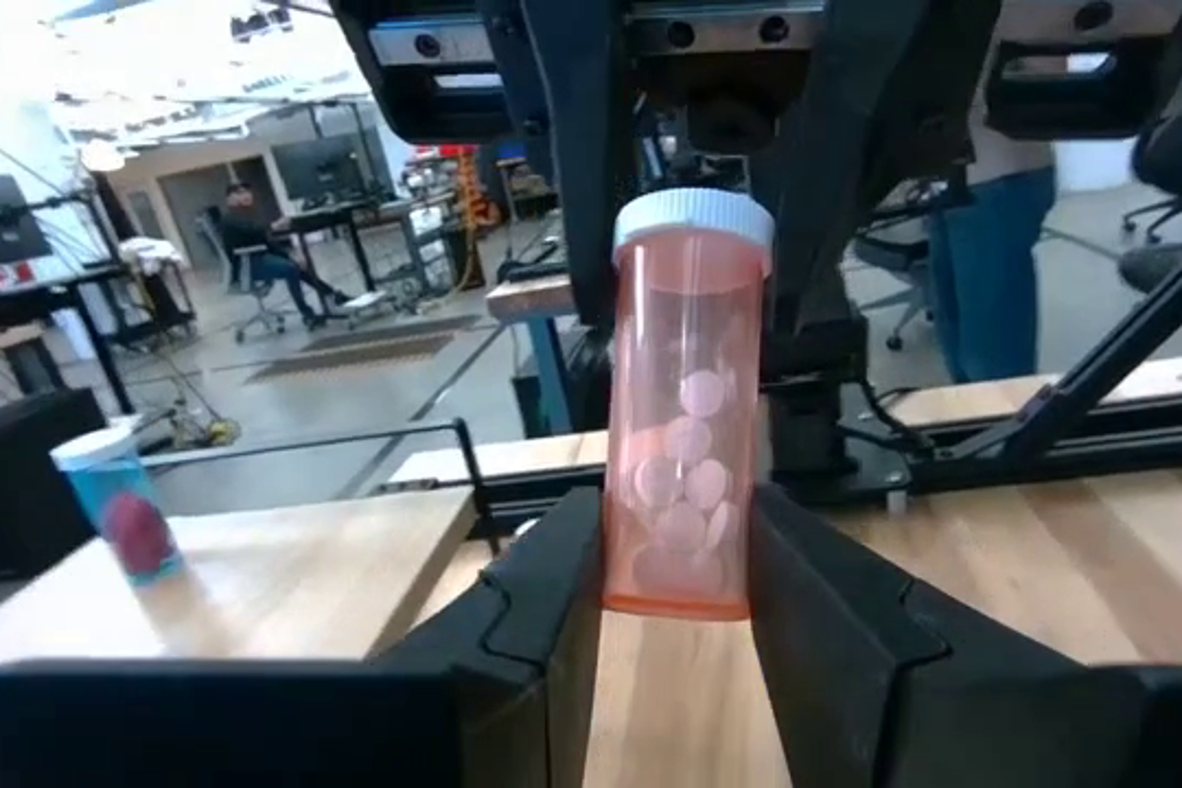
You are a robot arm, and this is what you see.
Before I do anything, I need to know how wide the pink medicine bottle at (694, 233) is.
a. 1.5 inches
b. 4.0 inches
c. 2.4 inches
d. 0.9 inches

d

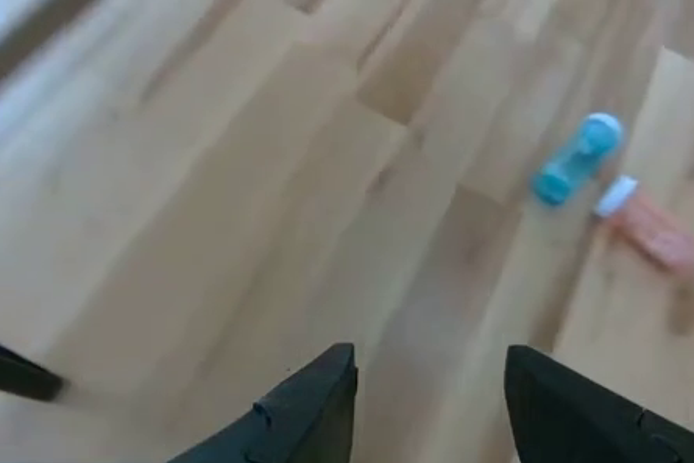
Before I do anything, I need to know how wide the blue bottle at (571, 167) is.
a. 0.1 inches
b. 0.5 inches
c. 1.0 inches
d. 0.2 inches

c

